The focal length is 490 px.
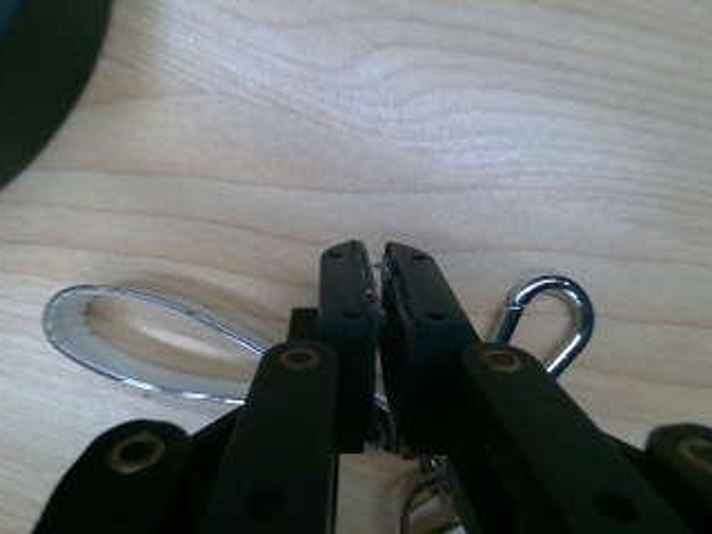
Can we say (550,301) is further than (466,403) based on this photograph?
Yes

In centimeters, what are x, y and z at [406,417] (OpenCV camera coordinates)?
(0.8, 2.4, 7.9)

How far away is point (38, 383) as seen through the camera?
0.119 m

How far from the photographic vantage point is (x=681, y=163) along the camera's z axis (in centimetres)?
12.9

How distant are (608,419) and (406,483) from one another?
0.179 ft

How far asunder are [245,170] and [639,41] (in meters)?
0.108

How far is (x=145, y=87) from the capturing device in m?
0.122

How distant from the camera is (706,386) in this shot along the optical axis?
128 millimetres

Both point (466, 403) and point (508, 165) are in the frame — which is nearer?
point (466, 403)

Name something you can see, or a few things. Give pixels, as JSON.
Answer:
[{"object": "keyring", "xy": [141, 339]}]

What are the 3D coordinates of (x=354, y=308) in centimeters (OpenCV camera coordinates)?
(0.0, 0.7, 8.0)

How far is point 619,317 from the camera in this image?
127 mm

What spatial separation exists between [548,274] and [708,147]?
0.177ft

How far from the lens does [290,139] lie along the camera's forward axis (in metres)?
0.124

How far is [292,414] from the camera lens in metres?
0.060

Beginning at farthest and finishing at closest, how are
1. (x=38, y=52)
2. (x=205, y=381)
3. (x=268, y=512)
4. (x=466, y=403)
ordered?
1. (x=205, y=381)
2. (x=38, y=52)
3. (x=466, y=403)
4. (x=268, y=512)

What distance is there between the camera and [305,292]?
0.123 meters

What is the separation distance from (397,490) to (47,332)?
0.319 ft
